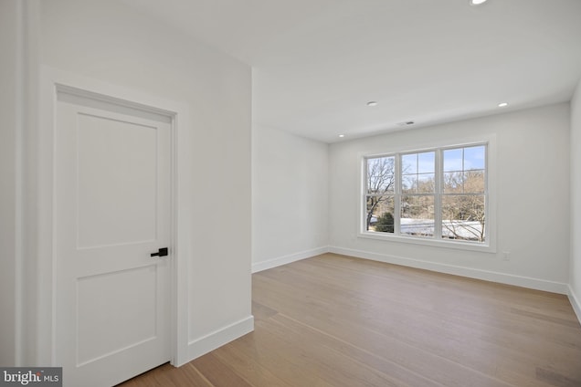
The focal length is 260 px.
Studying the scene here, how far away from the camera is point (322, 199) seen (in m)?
6.02

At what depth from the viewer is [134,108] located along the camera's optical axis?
186 centimetres

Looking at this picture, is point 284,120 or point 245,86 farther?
point 284,120

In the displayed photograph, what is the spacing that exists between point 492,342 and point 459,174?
116 inches

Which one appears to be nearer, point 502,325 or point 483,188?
point 502,325

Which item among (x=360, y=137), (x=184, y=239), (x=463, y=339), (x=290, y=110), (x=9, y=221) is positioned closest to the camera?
(x=9, y=221)

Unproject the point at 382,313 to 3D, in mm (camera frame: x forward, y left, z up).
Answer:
(2956, -1057, -1382)

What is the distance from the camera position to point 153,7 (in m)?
1.80

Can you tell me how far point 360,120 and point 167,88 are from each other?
127 inches

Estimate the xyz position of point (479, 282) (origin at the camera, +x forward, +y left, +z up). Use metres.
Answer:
(3.99, -2.94, -1.39)

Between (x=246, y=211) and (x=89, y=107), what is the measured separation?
1.42 m

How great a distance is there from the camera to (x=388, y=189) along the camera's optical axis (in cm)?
541

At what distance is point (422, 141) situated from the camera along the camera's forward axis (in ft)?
15.6

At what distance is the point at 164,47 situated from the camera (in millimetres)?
1957

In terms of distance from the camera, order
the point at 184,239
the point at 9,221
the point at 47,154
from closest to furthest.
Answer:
the point at 9,221
the point at 47,154
the point at 184,239

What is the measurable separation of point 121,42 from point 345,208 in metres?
4.96

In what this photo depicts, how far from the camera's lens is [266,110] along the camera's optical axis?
388 cm

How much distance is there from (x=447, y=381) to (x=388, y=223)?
3.72 metres

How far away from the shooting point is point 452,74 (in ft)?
8.87

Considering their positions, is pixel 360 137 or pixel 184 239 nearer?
pixel 184 239

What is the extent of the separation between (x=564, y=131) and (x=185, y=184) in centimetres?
487

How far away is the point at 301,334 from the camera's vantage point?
250cm

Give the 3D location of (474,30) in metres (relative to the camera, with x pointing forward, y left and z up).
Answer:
(1.99, -1.43, 1.27)
